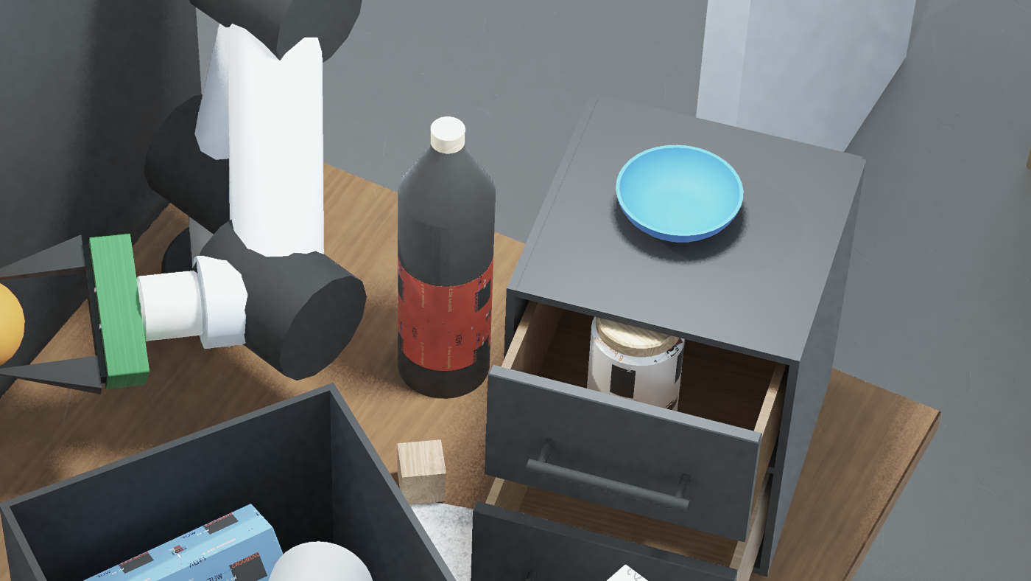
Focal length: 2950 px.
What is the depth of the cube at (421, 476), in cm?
270.4
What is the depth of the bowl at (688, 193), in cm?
252.9
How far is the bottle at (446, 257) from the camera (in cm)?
267.1
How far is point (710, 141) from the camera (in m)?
2.608
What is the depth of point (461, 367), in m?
2.753
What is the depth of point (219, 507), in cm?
253.1
